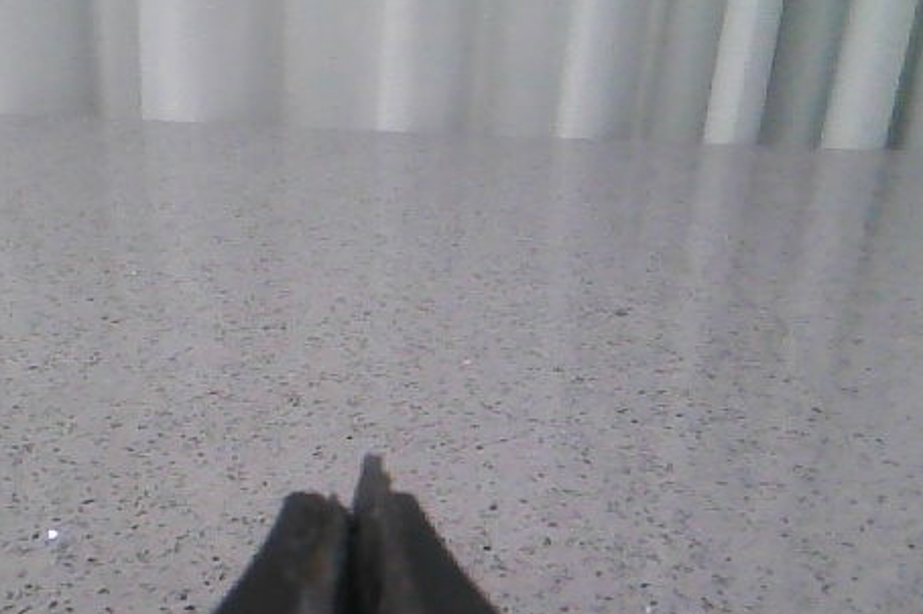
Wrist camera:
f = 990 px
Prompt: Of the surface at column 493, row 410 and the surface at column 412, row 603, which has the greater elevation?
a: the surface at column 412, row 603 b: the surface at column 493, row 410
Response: a: the surface at column 412, row 603

